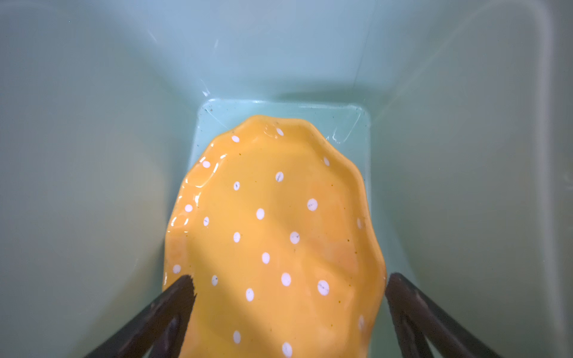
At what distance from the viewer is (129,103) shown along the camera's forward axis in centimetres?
14.8

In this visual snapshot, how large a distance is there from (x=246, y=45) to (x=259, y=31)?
0.056ft

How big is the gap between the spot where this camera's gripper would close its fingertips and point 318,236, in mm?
84

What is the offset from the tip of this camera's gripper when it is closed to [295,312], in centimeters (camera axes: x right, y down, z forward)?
(0.6, 5.8, 7.0)

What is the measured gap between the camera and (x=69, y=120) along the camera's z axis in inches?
4.43

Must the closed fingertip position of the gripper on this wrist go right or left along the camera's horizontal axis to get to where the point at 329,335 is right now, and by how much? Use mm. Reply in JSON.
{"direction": "right", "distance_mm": 32}

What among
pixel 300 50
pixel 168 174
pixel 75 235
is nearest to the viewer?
pixel 75 235

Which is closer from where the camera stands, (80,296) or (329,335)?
(80,296)

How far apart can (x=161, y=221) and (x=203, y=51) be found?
0.463 ft

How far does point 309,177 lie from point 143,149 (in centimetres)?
13.9

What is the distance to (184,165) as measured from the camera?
21.0cm

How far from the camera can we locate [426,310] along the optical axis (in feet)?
0.232

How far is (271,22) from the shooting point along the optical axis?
5.47 inches

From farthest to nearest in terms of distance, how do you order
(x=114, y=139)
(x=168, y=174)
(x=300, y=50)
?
(x=168, y=174)
(x=300, y=50)
(x=114, y=139)

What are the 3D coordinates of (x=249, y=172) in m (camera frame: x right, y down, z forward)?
(-0.039, 0.001, 0.195)

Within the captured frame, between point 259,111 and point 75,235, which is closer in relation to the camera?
point 75,235

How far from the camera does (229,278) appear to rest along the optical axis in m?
0.176

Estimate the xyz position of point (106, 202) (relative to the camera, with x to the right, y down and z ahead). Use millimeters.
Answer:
(-121, 20, 132)

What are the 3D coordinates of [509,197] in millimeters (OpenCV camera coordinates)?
(95, 11, 87)

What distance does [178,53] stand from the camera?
16.3cm

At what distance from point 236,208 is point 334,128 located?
0.429 ft

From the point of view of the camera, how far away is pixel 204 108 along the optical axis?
0.237 m

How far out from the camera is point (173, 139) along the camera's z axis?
195 mm

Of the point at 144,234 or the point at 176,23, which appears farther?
the point at 144,234

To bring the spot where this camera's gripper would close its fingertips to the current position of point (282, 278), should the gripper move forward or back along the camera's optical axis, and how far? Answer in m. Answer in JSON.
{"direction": "forward", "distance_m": 0.078}

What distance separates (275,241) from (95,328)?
0.125 meters

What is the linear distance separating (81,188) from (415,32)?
0.225 meters
